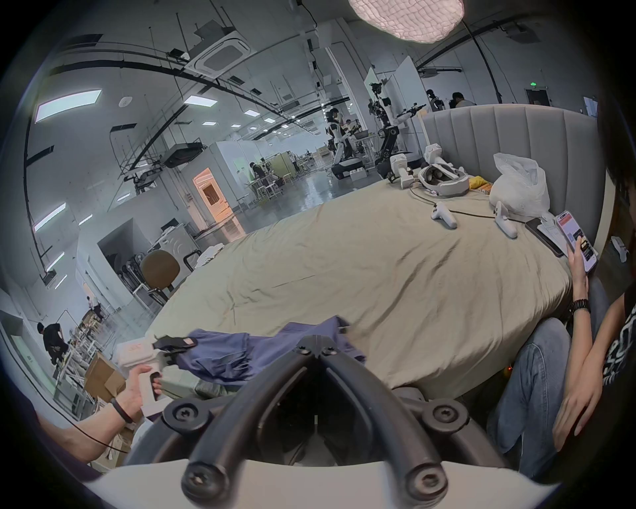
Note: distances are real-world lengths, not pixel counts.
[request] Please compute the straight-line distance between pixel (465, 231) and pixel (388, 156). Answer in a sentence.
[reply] Pixel (388, 156) lies at a distance from pixel (465, 231) of about 252 cm.
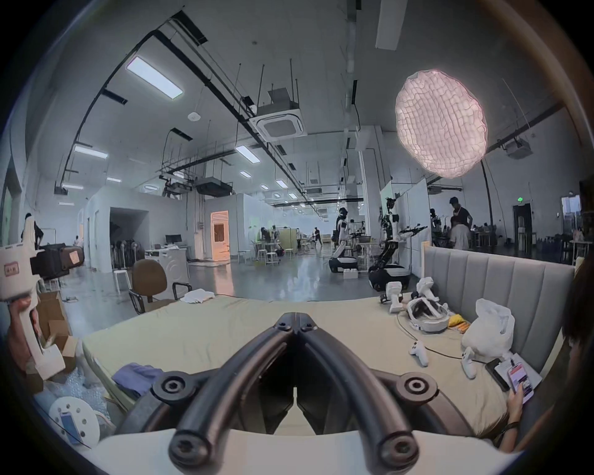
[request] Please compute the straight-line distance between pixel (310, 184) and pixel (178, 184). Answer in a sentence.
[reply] Pixel (178, 184) lies at a distance from pixel (310, 184) of about 624 cm.
